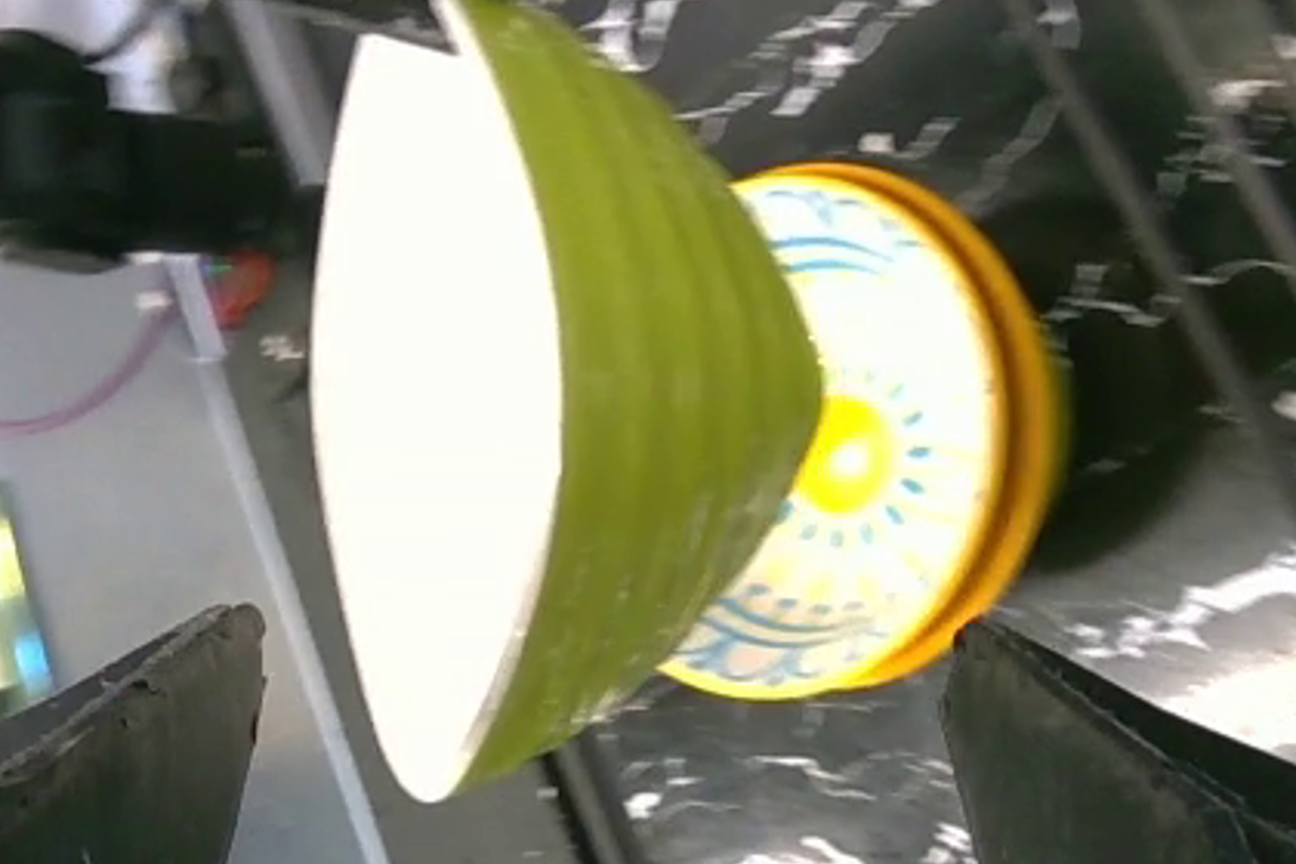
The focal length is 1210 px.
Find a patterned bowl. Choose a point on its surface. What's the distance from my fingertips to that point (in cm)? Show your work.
Where the fingertips would meet: pixel (593, 646), depth ≈ 14.9 cm
Patterned bowl: pixel (908, 519), depth ≈ 30.3 cm
Forward = object depth − fingertip depth = 30.3 − 14.9 = 15.4 cm
Right of the fingertips ≈ 7.7 cm
Down from the fingertips ≈ -1.1 cm
Straight-line distance = √(forward² + right² + down²) = √(15.4² + 7.7² + (-1.1)²) = 17.3 cm
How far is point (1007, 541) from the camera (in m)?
0.256
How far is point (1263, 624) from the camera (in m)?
0.290
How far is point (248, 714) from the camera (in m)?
0.147
